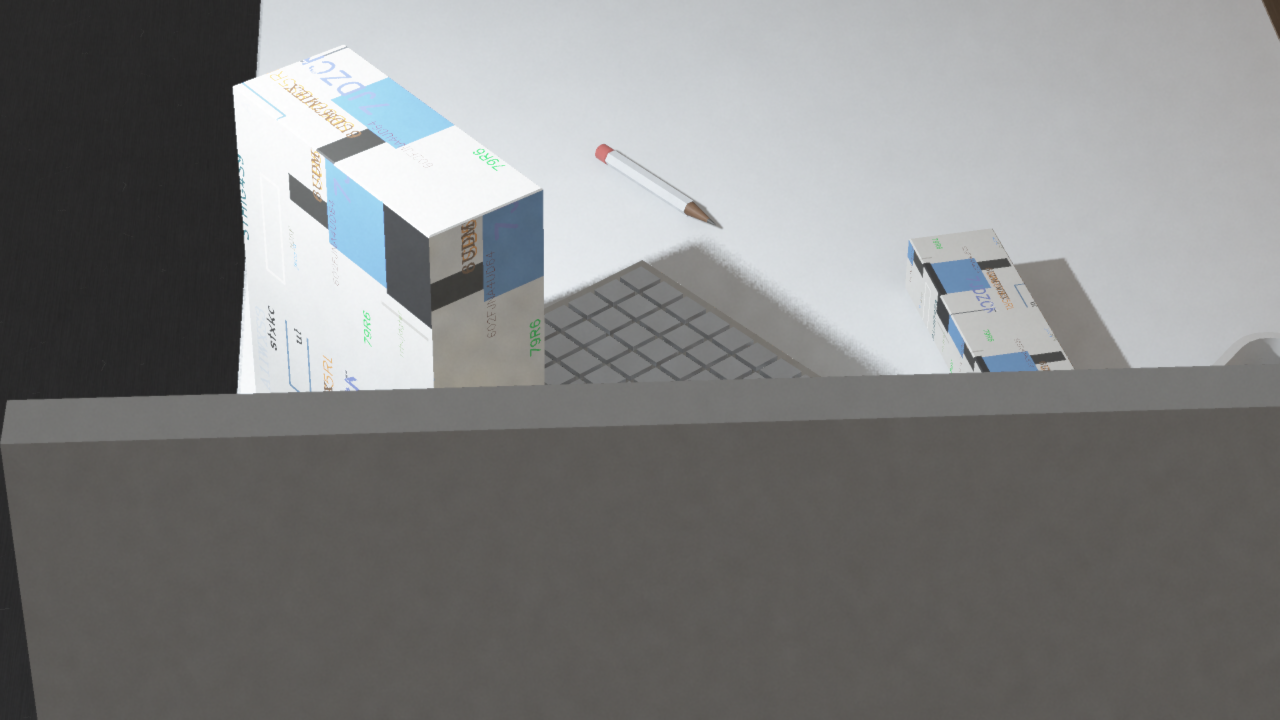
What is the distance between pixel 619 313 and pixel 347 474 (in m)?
0.863

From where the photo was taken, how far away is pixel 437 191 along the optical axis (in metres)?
1.503

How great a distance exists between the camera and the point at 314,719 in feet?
3.116

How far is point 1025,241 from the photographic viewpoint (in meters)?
1.845

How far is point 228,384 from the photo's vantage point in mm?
3175

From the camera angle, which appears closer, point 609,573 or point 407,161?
point 609,573

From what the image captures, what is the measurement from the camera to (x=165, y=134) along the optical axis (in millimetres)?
3543

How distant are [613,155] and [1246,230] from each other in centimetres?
37.4

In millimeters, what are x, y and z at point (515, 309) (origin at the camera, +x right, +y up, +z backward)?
(-60, 24, -1535)

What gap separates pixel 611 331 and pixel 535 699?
79.9 centimetres

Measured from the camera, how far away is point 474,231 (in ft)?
4.891

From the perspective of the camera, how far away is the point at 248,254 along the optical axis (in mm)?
1634

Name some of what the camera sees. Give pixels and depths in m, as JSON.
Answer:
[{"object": "pencil", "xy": [650, 183], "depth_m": 1.874}]

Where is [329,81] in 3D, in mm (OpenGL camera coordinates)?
(-154, 138, -1581)

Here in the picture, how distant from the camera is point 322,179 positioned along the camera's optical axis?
1537 mm

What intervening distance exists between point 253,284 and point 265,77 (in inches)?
4.67

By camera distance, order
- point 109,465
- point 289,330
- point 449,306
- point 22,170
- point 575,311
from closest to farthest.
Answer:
point 109,465 < point 449,306 < point 289,330 < point 575,311 < point 22,170

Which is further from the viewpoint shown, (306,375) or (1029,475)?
(306,375)
